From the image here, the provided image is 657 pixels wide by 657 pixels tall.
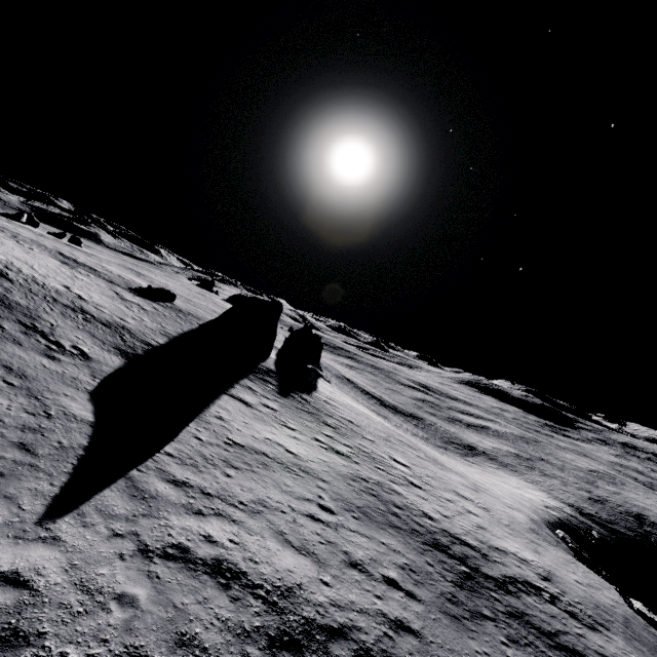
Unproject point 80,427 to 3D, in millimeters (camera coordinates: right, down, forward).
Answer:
(-8296, 3315, 10992)

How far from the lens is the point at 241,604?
25.0ft

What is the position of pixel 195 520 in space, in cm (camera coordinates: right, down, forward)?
(-386, 559, 954)

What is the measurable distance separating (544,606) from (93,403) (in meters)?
19.7

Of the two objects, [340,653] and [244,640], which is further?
[340,653]

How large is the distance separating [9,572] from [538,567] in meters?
20.9

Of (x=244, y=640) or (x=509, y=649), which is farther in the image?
(x=509, y=649)

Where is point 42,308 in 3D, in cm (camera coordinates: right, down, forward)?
(-1556, -109, 1788)

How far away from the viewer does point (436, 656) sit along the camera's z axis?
28.4 ft

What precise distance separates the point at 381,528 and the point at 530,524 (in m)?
18.9

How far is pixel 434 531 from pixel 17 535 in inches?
589

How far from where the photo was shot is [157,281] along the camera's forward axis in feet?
182

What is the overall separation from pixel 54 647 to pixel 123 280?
39213mm

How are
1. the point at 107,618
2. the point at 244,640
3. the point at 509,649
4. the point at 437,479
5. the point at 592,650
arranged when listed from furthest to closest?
the point at 437,479, the point at 592,650, the point at 509,649, the point at 244,640, the point at 107,618

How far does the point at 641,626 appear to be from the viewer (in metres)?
15.7

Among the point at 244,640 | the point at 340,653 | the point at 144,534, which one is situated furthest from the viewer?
the point at 144,534

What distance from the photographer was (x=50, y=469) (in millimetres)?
8867

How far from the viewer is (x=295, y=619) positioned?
7832mm

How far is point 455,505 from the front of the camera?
64.0 ft

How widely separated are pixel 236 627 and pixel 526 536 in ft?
66.6

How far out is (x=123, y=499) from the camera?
9.10m

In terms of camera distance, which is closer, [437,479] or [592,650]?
[592,650]

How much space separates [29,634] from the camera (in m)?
5.50
